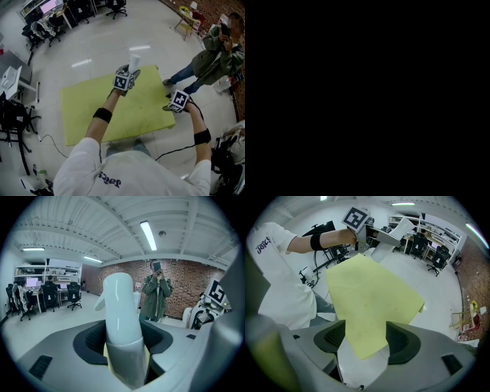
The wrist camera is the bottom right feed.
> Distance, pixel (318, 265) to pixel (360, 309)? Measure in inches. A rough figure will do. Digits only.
120
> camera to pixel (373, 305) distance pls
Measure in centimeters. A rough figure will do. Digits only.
37
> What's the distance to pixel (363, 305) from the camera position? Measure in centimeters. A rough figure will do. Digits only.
38
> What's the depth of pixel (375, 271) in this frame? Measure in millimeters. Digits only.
532
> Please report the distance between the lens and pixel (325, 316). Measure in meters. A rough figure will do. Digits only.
1.06
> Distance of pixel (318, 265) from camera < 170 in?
Yes.
